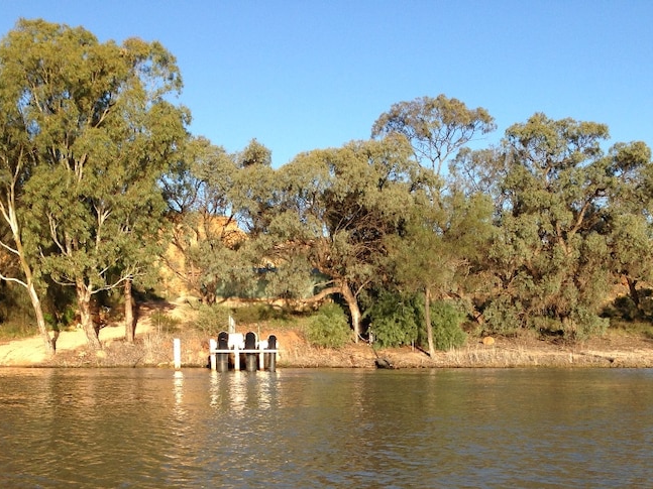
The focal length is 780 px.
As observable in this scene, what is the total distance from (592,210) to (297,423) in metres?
35.4

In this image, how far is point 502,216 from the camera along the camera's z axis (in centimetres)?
5163

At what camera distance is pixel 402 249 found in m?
44.8

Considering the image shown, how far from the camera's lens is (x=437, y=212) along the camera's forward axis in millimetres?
44995

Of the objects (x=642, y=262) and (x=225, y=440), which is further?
(x=642, y=262)

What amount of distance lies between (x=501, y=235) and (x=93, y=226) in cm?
2494

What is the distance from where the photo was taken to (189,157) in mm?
44730

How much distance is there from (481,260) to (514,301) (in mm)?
3625

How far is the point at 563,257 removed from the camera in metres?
49.2

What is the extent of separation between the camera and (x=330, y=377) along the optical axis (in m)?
37.2

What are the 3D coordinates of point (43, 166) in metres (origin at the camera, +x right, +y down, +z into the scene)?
(-15.12, -4.16, 41.20)

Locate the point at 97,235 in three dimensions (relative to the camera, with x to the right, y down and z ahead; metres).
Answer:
(-12.86, -0.51, 43.32)

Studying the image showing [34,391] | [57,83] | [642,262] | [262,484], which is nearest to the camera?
[262,484]

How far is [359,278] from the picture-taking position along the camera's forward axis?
4874 centimetres

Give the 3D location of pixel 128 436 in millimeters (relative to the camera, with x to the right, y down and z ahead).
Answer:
(-5222, 5064, 20409)

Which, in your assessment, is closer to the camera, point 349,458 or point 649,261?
point 349,458

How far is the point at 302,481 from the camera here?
51.2 feet

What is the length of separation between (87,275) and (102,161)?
6.91 m

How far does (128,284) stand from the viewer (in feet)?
153

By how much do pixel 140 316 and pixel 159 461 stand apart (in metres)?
36.0

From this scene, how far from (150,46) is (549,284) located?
92.3ft

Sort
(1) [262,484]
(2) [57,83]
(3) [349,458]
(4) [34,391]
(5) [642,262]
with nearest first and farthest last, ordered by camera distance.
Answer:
(1) [262,484]
(3) [349,458]
(4) [34,391]
(2) [57,83]
(5) [642,262]

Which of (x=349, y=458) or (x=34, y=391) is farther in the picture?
(x=34, y=391)
